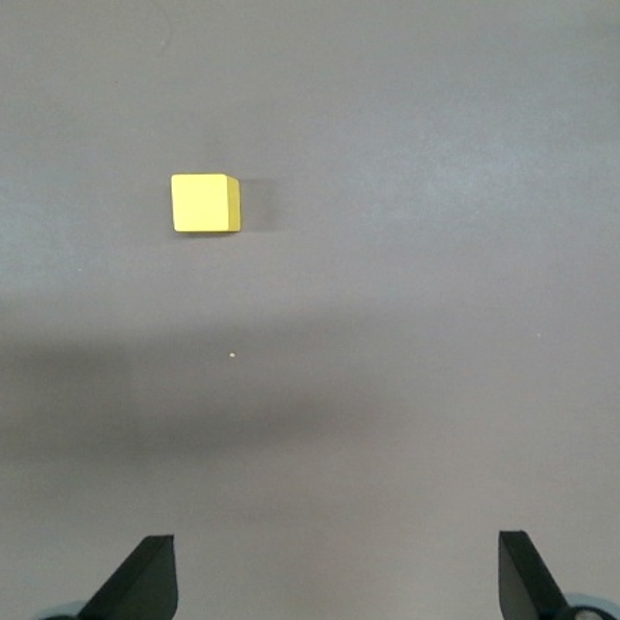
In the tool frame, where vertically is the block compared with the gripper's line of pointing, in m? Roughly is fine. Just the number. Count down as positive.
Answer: -0.14
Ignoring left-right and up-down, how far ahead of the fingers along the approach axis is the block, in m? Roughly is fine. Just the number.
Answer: 0.34
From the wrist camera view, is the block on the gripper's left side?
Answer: Yes
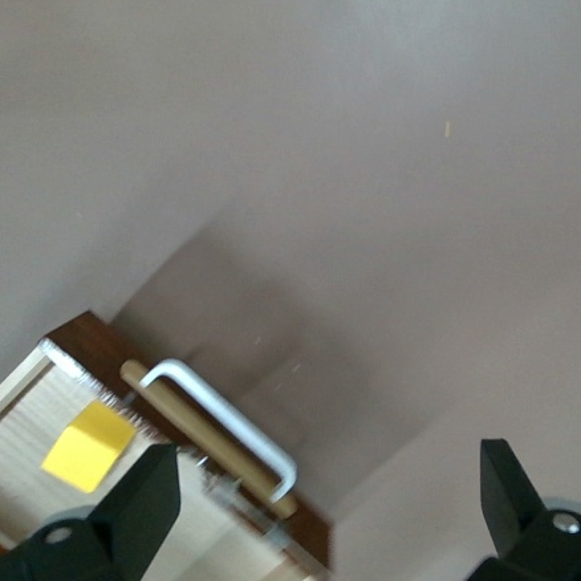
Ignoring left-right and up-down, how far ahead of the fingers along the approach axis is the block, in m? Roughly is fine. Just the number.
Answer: 0.27
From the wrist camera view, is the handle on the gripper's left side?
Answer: Yes
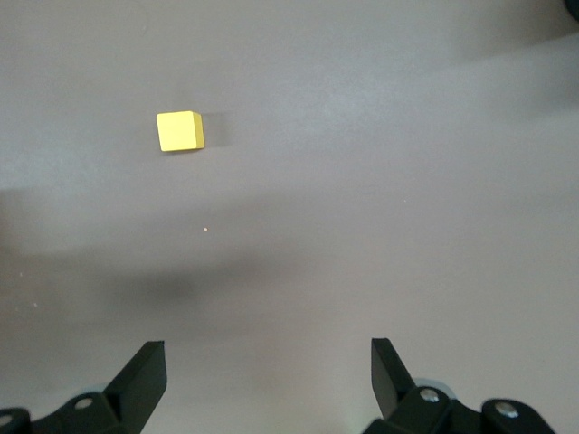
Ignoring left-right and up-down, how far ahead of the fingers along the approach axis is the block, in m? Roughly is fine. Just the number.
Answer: 0.33
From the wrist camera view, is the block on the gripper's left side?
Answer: Yes
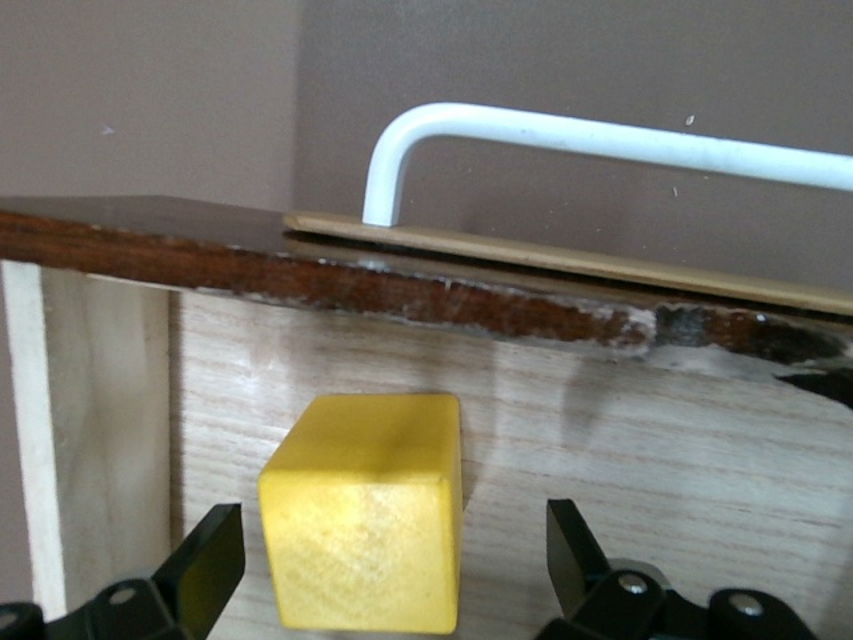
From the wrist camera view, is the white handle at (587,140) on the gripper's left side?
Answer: No
